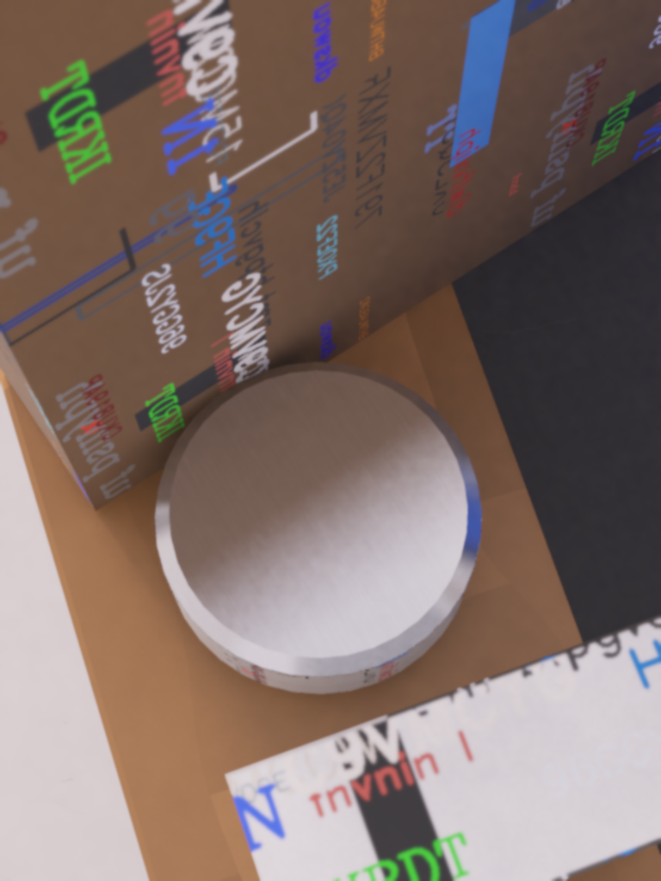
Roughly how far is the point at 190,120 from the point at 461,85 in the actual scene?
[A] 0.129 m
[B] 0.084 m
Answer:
[B]
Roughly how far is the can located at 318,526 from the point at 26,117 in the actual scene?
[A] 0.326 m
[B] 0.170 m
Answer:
[B]
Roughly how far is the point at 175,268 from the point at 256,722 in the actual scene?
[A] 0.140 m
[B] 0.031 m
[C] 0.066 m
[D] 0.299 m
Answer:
[A]
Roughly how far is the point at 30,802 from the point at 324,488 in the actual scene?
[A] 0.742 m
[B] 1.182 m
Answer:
[A]
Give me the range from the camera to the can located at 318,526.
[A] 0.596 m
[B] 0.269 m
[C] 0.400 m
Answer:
[C]
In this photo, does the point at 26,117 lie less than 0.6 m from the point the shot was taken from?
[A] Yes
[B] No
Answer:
[A]
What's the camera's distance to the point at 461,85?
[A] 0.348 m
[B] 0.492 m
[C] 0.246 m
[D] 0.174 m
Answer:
[A]
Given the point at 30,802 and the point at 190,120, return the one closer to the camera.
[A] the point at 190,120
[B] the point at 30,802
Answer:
[A]
